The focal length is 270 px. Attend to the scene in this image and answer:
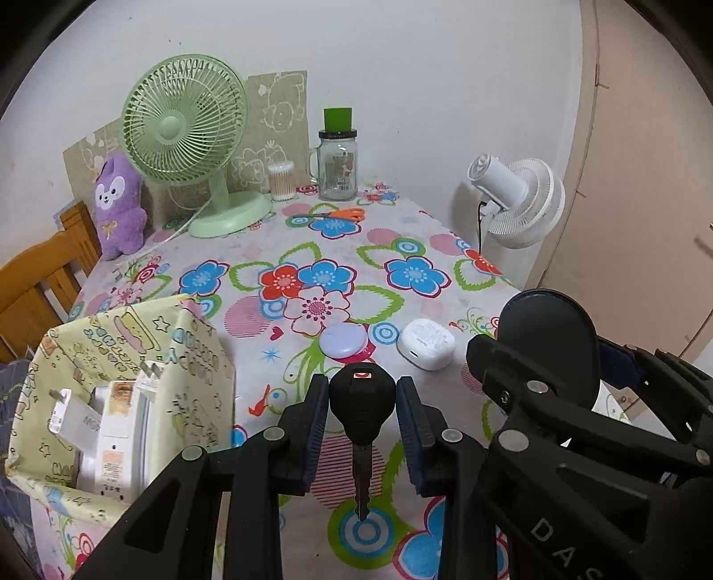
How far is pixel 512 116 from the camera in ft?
2.013

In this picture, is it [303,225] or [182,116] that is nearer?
[182,116]

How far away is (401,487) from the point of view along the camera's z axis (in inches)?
6.49

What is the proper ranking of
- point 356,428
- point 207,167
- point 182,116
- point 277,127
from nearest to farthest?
point 356,428, point 182,116, point 207,167, point 277,127

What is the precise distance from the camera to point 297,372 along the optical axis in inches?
9.27

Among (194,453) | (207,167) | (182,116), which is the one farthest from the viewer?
(207,167)

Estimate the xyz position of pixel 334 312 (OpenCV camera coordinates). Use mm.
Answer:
(-26, 1, 289)

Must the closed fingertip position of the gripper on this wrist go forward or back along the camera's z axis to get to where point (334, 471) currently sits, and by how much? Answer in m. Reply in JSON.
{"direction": "forward", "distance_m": 0.043}

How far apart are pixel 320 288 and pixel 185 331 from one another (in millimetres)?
186

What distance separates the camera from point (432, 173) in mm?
691

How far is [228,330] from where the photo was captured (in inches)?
10.55

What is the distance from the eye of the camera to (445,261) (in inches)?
14.24

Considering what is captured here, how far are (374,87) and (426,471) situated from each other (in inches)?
27.36

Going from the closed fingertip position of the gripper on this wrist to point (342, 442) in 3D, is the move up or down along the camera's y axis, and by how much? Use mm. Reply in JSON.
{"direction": "down", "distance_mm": 64}

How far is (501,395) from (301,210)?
477 millimetres

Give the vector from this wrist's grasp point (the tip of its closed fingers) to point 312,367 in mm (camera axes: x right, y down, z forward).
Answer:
(-42, 15, 109)

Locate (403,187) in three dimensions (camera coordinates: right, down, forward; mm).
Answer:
(120, -343, 692)

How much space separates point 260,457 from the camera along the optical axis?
0.217 ft

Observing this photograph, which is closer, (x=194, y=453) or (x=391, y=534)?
(x=194, y=453)

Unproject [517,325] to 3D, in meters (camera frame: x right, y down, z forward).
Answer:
(0.075, 0.006, 0.116)

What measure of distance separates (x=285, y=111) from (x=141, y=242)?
0.406m

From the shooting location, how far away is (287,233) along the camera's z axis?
41.6 cm

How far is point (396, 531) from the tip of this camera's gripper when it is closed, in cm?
11.6

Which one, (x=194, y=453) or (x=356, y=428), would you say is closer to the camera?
(x=194, y=453)

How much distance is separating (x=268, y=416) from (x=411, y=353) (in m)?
0.133

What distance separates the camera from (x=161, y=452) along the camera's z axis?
0.089 meters

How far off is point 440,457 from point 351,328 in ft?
0.628
